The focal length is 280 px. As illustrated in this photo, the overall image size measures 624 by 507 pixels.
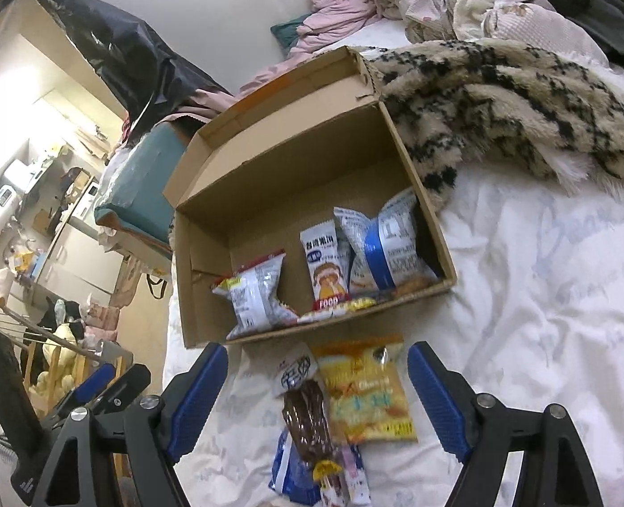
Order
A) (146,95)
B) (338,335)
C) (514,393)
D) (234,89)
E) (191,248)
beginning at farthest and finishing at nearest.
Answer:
(234,89), (146,95), (191,248), (338,335), (514,393)

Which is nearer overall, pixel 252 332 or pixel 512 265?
pixel 512 265

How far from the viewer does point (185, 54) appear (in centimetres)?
114.6

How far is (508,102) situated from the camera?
0.201 m

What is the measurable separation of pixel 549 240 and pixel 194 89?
101.7 centimetres

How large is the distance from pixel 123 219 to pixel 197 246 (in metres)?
0.343

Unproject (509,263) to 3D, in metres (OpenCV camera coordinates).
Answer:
(0.182, 0.005, 0.206)

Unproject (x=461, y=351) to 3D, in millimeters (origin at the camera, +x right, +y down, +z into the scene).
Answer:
(136, 86, 211)

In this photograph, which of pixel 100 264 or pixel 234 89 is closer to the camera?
pixel 234 89

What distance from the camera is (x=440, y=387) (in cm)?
7.6

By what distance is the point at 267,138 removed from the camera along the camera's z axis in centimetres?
29.9

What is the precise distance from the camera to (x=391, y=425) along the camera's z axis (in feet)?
0.639

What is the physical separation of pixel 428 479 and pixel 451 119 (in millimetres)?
377

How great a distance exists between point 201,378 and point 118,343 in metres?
2.294

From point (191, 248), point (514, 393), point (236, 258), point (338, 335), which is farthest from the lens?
point (236, 258)

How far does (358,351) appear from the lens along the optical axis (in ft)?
0.769

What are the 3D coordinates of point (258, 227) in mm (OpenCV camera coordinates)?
(-76, -37, 388)

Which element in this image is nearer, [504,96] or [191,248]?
[504,96]

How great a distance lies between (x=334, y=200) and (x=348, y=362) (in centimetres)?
19.9

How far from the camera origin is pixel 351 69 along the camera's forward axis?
34.1cm

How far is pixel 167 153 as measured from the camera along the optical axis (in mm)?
722

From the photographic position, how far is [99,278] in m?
2.054

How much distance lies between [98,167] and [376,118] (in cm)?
326.7
